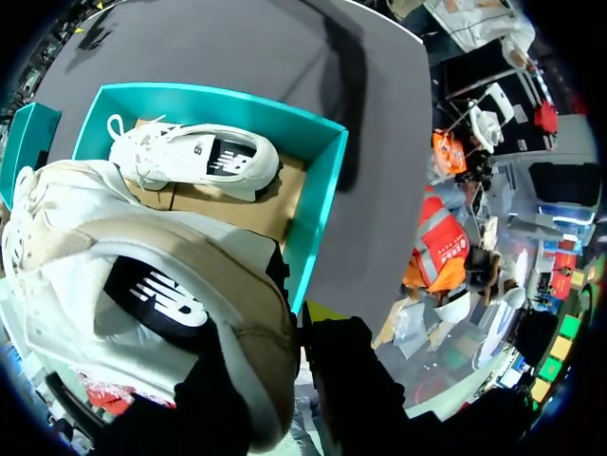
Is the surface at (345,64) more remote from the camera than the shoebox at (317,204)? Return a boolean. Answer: True
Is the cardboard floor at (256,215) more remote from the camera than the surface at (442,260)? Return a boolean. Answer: False
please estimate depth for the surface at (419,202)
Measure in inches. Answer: 15.5
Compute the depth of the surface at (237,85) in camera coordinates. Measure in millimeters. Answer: 303
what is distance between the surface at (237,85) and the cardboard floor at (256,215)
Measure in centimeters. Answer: 25.3
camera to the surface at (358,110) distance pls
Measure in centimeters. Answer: 34.9
